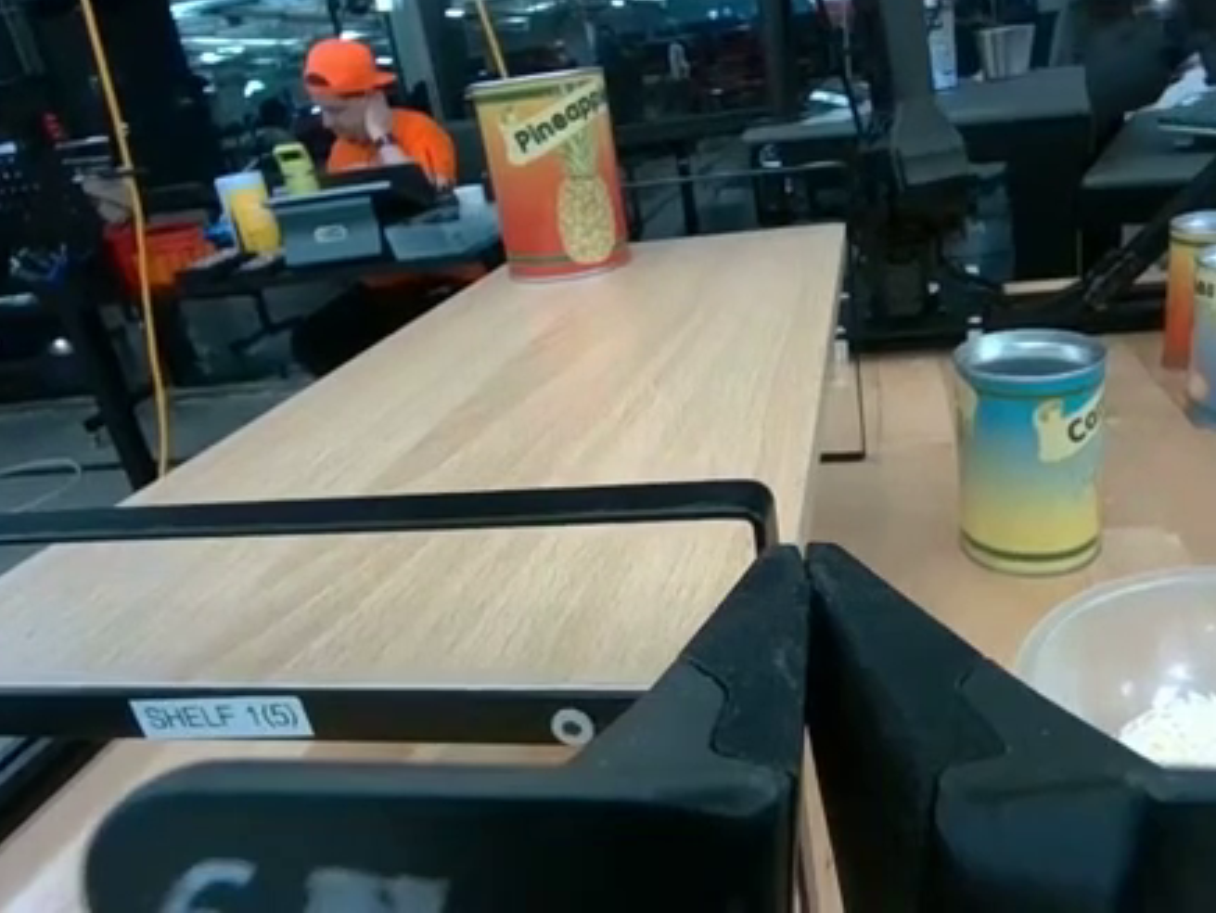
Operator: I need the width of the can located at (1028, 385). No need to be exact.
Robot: ~6 centimetres
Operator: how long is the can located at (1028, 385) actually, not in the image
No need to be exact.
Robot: ~12 centimetres
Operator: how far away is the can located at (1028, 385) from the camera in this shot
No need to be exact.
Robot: ~39 centimetres
